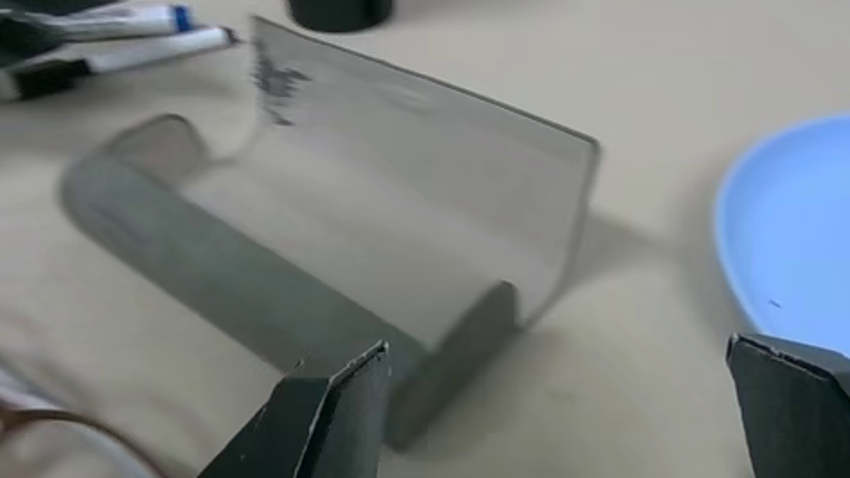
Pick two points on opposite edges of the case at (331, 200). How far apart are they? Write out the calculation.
Physical size: about 9.9 cm
Opposite edges: (242, 346), (411, 72)
Apparent size = sqrt((411 - 242)^2 + (346 - 72)^2) = 322 px
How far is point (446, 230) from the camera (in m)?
0.236
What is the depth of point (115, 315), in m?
0.212
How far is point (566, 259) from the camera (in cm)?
21.9
